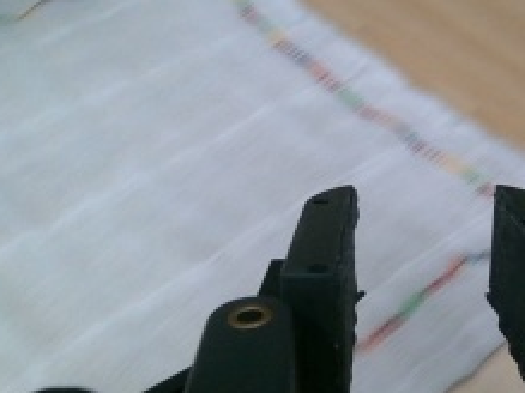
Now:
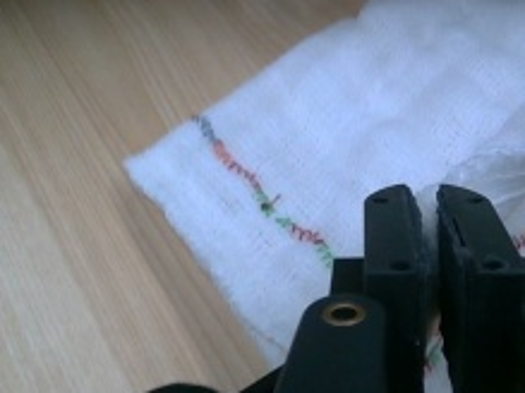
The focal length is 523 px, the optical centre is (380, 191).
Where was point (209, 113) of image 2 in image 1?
out of view
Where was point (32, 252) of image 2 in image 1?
out of view
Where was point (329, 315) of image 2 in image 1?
on the gripper
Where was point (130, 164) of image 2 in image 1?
out of view
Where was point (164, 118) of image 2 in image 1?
out of view
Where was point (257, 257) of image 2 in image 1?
out of view
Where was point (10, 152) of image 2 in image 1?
out of view
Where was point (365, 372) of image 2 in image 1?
on the gripper
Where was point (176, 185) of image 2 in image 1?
out of view
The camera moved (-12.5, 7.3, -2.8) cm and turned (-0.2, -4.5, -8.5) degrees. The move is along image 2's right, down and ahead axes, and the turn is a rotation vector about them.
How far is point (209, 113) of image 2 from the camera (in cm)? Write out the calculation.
Same point in image 1: out of view, so can't triangulate
Depth by eye ≈ 18.8 cm
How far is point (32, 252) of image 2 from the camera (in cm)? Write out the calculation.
Same point in image 1: out of view, so can't triangulate
Depth by eye ≈ 15.7 cm
